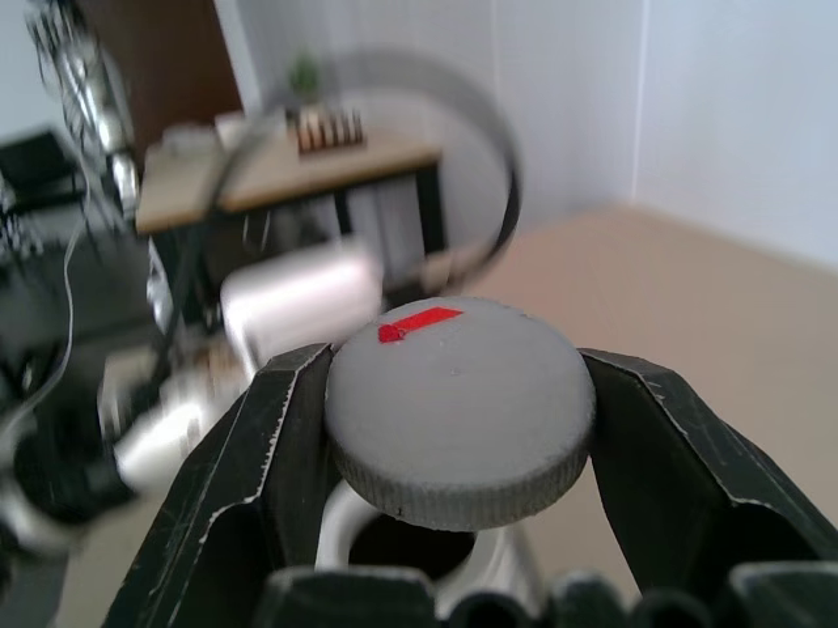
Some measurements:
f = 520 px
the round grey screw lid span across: 4.5 cm
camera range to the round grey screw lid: 8.6 cm
